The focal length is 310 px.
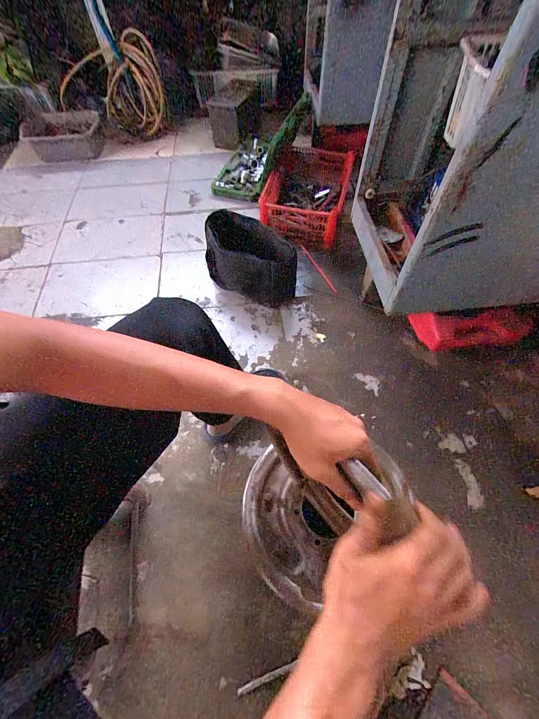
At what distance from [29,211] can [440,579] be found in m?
1.723

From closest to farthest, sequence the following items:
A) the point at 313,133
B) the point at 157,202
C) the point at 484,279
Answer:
the point at 484,279, the point at 313,133, the point at 157,202

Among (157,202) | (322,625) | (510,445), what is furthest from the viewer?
(157,202)

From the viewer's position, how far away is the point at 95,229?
121.0 cm

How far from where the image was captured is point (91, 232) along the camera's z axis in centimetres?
118.9

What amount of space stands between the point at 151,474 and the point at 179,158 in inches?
55.25

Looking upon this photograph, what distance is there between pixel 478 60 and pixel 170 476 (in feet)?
3.550

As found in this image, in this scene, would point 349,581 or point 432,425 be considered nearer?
point 349,581

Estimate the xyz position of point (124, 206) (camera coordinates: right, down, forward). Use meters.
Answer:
(-0.592, -0.623, 1.248)

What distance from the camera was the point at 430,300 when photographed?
2.363 ft

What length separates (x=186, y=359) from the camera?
0.307m

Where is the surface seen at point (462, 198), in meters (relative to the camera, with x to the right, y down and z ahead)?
(0.313, -0.261, 0.497)

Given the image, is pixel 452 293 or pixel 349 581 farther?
pixel 452 293

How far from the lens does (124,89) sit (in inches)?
53.94

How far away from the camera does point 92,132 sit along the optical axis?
1.360 m

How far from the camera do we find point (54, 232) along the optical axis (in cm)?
117.9

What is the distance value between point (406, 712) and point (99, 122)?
2.103 m

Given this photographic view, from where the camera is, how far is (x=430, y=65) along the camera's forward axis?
1.830 feet

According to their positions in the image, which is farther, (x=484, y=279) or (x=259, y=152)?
(x=259, y=152)

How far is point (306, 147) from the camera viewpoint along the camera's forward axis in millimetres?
1198

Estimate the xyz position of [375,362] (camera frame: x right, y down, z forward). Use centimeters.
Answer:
(30.6, 0.9, 88.1)

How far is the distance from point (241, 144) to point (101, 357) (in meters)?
1.576

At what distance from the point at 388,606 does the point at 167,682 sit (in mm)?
565
